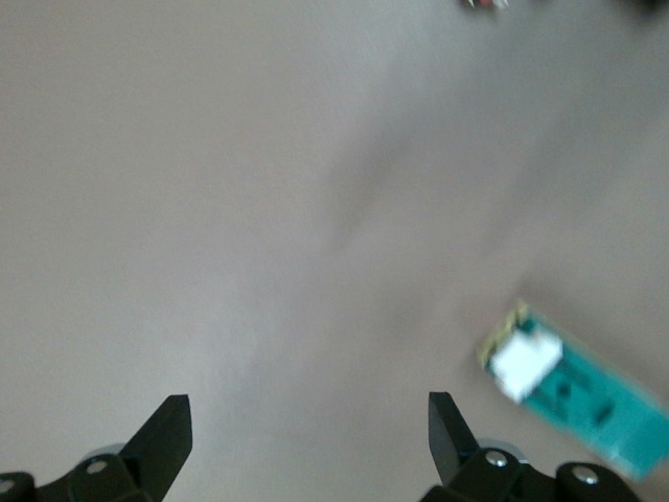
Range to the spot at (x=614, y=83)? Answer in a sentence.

The spot at (x=614, y=83) has a depth from the camera of 232 millimeters.

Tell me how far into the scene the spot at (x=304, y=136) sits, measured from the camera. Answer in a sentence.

In camera coordinates, the spot at (x=304, y=136) has a depth of 253 millimeters.

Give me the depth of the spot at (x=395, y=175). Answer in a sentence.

From the lens, the spot at (x=395, y=175) is about 253 millimeters away.

